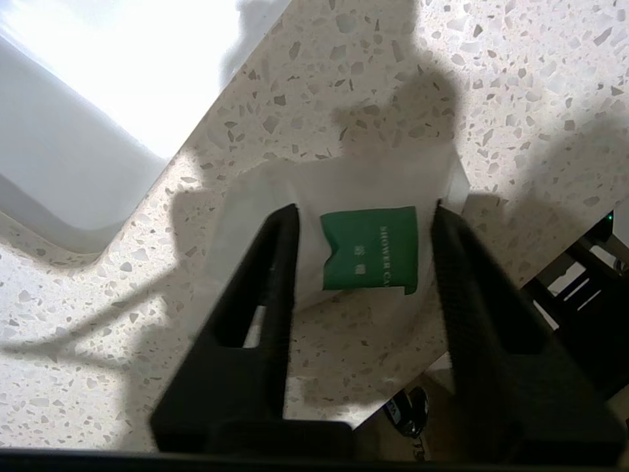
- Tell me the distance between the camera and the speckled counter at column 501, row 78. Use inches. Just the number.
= 5.1
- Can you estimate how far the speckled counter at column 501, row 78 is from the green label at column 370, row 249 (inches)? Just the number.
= 2.6
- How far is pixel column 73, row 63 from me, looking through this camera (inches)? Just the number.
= 9.2
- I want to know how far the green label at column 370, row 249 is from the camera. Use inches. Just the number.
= 4.9
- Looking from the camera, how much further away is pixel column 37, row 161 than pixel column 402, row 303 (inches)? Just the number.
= 0.9
